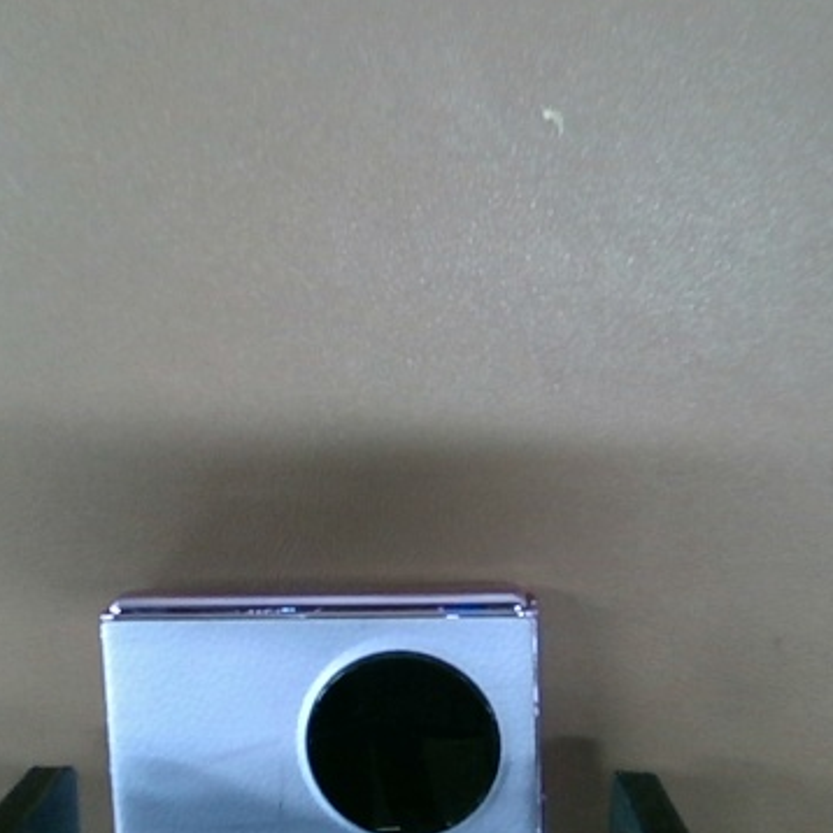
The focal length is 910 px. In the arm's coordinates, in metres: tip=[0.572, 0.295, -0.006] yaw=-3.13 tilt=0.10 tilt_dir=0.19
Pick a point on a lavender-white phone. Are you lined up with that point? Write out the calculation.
Lavender-white phone: pixel (222, 801)
Where the gripper would land: (346, 790)
Gap right in the image ≈ -0.019 m
Gap up in the image ≈ 0.005 m
Image right, in the arm's axes = (cos(yaw), sin(yaw)) = (cos(-3.13), sin(-3.13)) = (-1.000, -0.012)
Image up, in the arm's axes = (-sin(yaw), cos(yaw)) = (0.012, -1.000)
Move = gap right · image right + gap up · image up = -0.019 · (-1.000, -0.012) + 0.005 · (0.012, -1.000) = (0.019, -0.005) m
Target = tip + move = (0.572, 0.295) + (0.019, -0.005) = (0.591, 0.290) m
Length of the move = √(0.019² + (-0.005)²) = 0.01965 m
Lined up (within 0.02 m)? 0.01965 < 0.02, so yes
